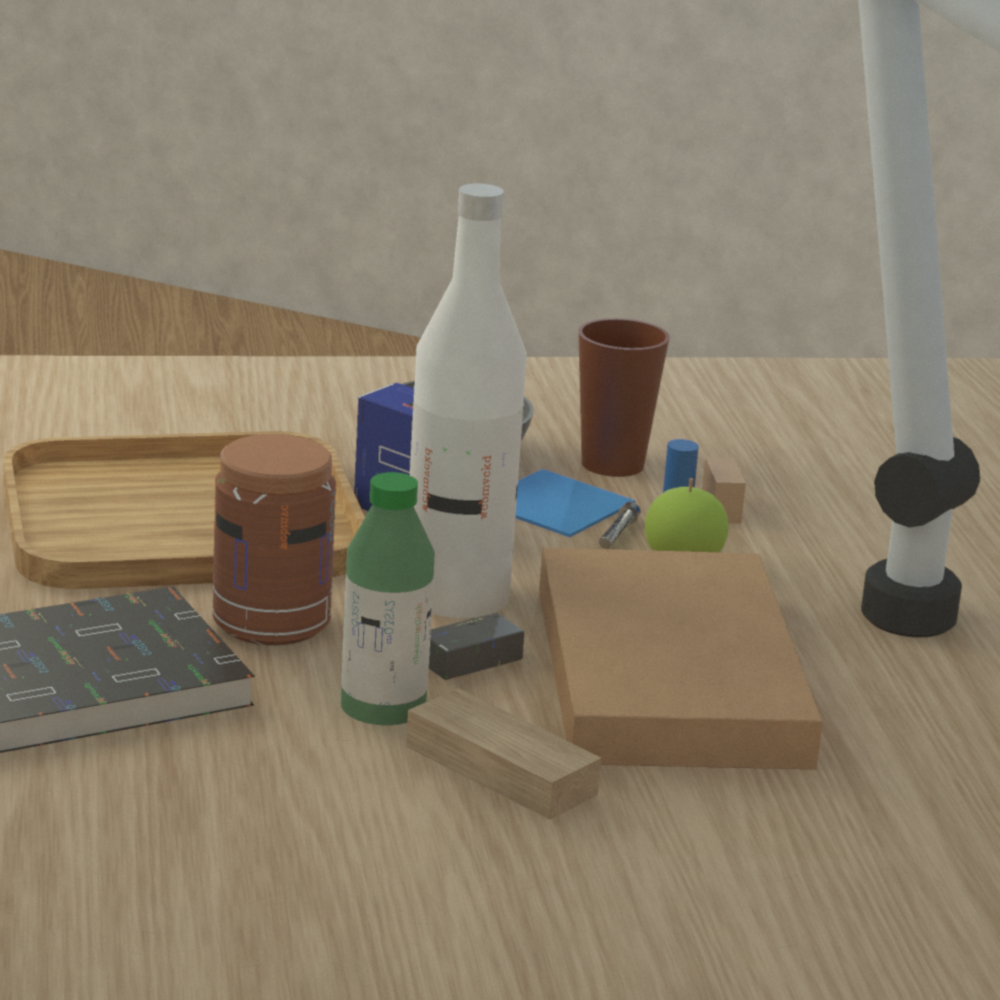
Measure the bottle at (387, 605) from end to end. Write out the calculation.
Actual size ≈ 16.5 cm
Endpoints: (382, 724), (394, 473)
Apparent size = √((394 − 382)² + (724 − 473)²) = 251 px
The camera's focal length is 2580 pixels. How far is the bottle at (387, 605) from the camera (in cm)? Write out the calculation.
Distance from the camera = focal length × actual size ÷ apparent size = 2580 × 16.5 ÷ 251 = 169.6 cm
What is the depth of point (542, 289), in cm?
483.8
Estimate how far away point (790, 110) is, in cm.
451.9
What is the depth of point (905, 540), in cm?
181.6
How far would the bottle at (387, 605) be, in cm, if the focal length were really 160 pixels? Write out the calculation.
Distance from the camera = focal length × actual size ÷ apparent size = 160 × 16.5 ÷ 251 = 10.5 cm
